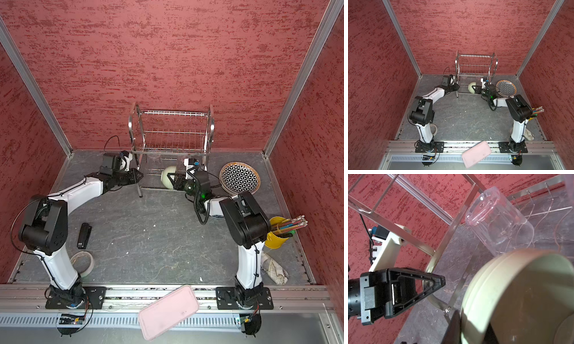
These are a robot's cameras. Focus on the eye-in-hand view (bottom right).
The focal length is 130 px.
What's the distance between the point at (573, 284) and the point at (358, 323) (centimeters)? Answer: 76.7 cm
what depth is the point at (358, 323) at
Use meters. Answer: 0.605 m
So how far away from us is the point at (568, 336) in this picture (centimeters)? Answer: 11.8 cm
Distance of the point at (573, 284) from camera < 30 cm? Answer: yes
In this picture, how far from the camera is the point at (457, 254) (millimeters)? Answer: 533 mm
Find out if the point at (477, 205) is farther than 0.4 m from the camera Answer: no
